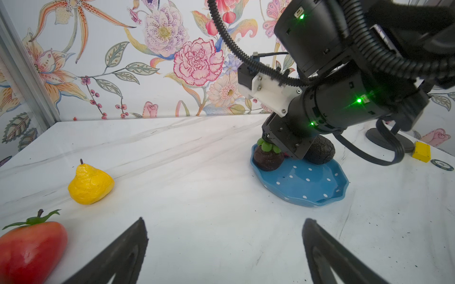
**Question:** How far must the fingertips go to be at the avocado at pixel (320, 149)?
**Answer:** Roughly 31.1 centimeters.

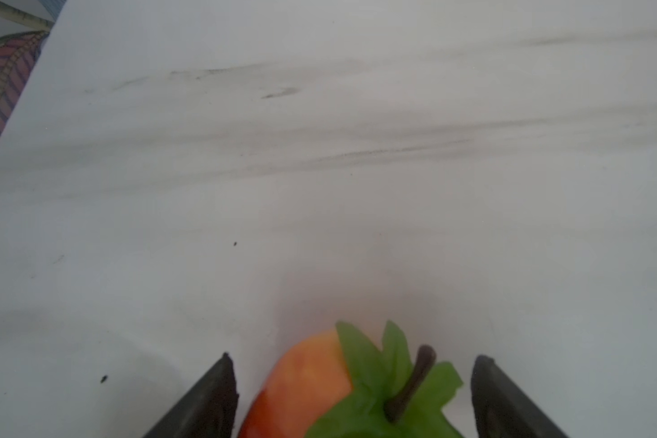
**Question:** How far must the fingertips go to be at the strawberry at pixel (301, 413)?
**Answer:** Roughly 2.0 centimeters.

